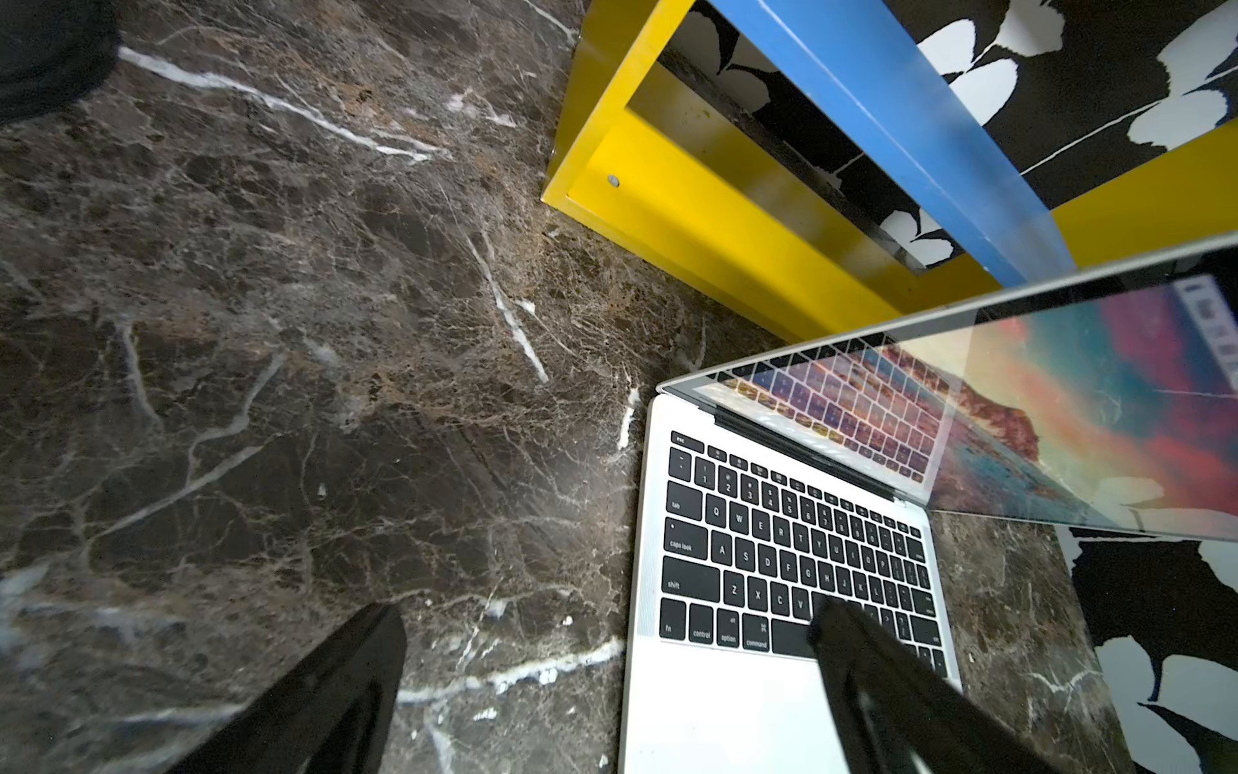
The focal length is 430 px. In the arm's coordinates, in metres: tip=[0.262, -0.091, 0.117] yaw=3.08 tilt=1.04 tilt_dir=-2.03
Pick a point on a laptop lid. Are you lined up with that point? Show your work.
Laptop lid: pixel (1046, 401)
Spot straight below the gripper: (467, 612)
Gap right in the picture ≈ 0.190 m
Gap up in the picture ≈ 0.073 m
Picture right, in the arm's axes = (cos(yaw), sin(yaw)) = (cos(3.08), sin(3.08)) = (-0.998, 0.062)
Picture up, in the arm's axes = (-sin(yaw), cos(yaw)) = (-0.062, -0.998)
Move = gap right × picture right + gap up × picture up = 0.190 × (-0.998, 0.062) + 0.073 × (-0.062, -0.998) = (-0.194, -0.061) m
Goal = tip + move = (0.262, -0.091) + (-0.194, -0.061) = (0.068, -0.152) m
Length of the move = √((-0.194)² + (-0.061)²) = 0.203 m
Lined up (within 0.02 m)? 0.203 ≥ 0.02, so no
